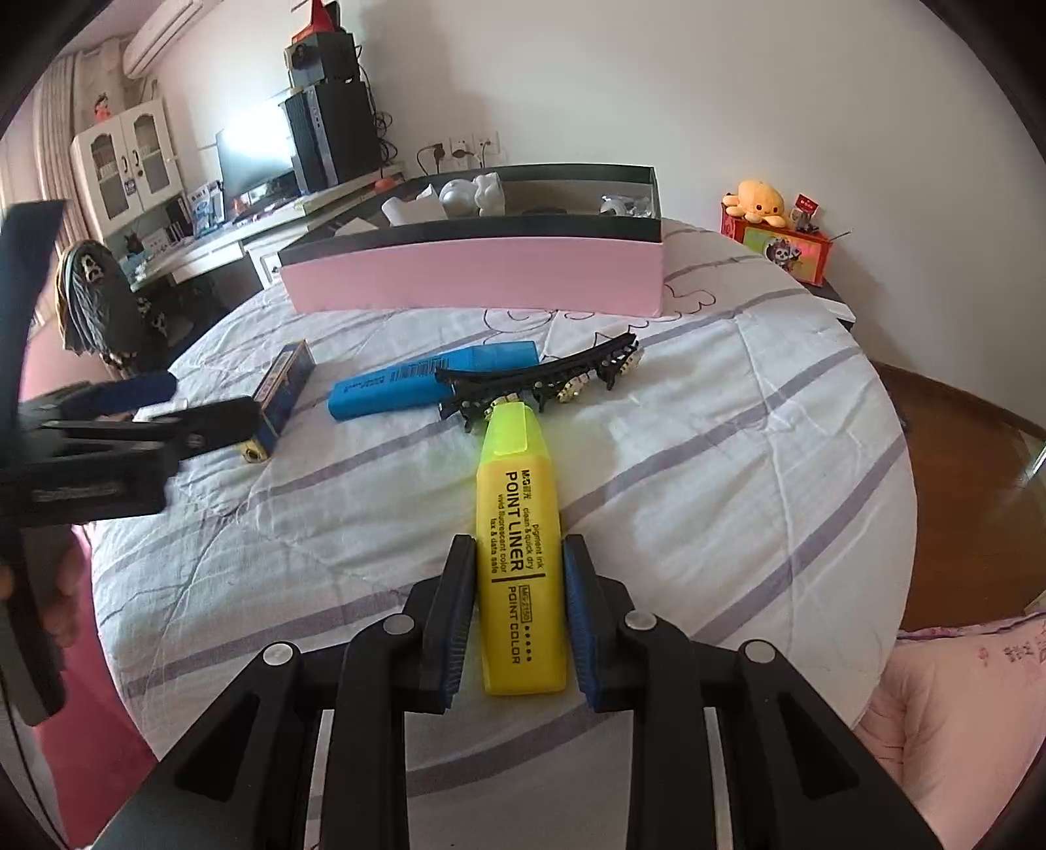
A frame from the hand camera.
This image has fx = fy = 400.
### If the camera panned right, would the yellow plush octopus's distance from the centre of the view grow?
No

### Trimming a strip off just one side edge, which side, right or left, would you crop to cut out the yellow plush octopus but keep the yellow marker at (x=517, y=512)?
Right

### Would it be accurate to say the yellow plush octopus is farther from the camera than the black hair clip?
Yes

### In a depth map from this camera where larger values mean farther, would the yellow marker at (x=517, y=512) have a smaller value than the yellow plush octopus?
Yes

